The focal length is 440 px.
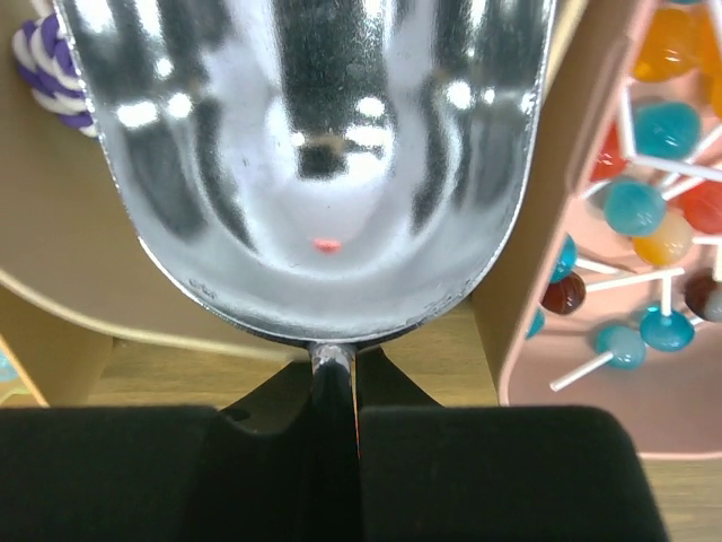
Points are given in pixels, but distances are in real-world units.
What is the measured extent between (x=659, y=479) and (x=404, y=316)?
0.668ft

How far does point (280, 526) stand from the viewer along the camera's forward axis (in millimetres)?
58

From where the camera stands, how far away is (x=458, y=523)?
29mm

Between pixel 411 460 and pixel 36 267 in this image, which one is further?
pixel 36 267

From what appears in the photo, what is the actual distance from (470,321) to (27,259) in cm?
12.7

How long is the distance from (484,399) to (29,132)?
170mm

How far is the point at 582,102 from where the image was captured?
0.237 feet

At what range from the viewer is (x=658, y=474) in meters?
0.217

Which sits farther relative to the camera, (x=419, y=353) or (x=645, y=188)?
(x=419, y=353)

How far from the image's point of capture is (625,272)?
132 mm

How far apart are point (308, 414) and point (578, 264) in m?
0.092

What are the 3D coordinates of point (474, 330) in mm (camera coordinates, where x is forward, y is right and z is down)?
(158, 39, 20)

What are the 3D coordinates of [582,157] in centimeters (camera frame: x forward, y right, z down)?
(7.5, 3.7, -2.0)

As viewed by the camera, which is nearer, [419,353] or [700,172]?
[700,172]

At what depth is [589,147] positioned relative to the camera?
0.073m

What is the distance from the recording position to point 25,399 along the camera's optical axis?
153 millimetres

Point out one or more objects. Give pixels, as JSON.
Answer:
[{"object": "shiny metal scoop", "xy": [317, 148]}]

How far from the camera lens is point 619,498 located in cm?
3.1
